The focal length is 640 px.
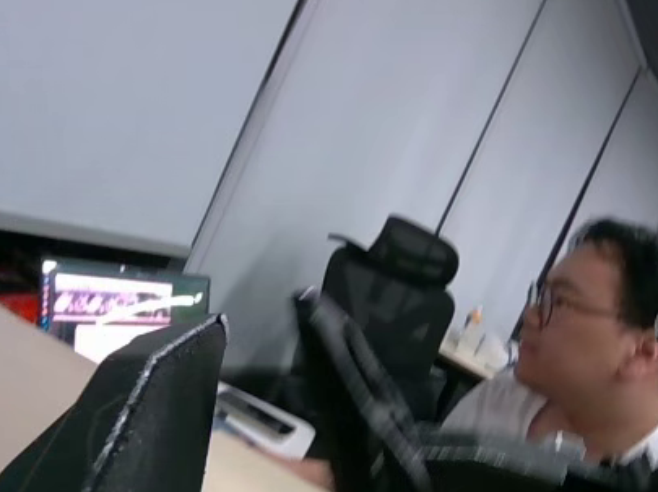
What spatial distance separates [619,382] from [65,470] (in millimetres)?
802

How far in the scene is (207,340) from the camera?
0.097 metres

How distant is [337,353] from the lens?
5.07 inches

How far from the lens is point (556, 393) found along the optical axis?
0.796m

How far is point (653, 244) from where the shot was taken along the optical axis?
29.51 inches

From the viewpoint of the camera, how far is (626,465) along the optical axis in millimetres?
158

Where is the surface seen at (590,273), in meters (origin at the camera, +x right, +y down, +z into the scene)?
(0.325, 0.032, 0.772)

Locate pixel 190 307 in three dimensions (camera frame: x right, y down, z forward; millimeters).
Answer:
(-228, 100, 1068)

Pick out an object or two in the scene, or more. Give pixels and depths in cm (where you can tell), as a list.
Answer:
- person (606, 354): 75.4 cm
- black chair (387, 289)

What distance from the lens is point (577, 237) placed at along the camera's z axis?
2.671 feet

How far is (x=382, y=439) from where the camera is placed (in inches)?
4.88

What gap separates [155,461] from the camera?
0.243 ft
